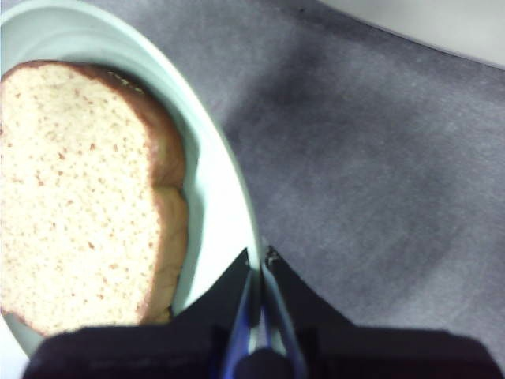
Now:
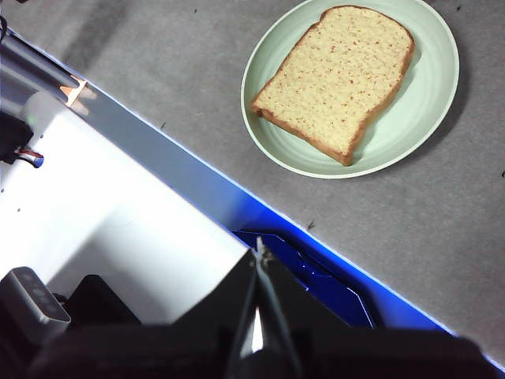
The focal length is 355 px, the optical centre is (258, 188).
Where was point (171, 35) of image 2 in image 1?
hidden
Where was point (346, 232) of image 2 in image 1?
out of view
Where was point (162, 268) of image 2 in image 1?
out of view
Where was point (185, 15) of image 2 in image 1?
hidden
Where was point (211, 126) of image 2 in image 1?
hidden
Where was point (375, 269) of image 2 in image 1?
out of view
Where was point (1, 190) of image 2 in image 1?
out of view
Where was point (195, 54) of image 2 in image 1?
hidden
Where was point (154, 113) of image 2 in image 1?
hidden
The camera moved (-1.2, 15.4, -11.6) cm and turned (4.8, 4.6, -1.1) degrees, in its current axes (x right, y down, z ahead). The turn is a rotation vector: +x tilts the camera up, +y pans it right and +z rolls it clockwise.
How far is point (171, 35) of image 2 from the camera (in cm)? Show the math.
In image 1: hidden, so can't triangulate
Depth: about 45.7 cm
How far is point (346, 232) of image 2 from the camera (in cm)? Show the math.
In image 1: out of view, so can't triangulate
Depth: about 32.1 cm
